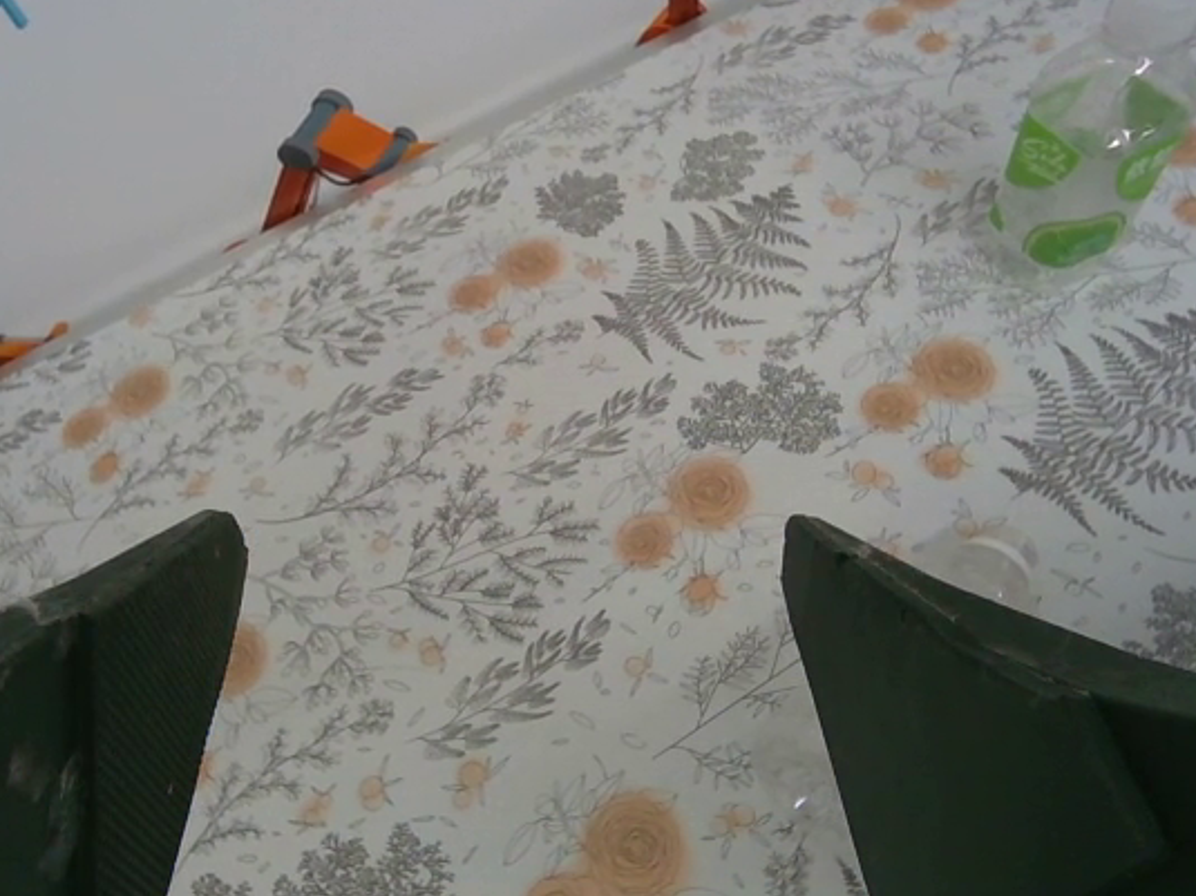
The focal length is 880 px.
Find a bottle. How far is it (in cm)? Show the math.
Position in the image: (1114, 106)
Endpoints: (1038, 79), (1169, 153)
Apparent span = sqrt((1169 - 1038)**2 + (153 - 79)**2) = 150 px
Real span ~ 6.7 cm
Distance = focal length * real span / apparent span = 880 * 6.7 / 150 = 39.3 cm
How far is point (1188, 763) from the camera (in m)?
0.062
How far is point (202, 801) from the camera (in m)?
0.417
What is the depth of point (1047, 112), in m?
0.407
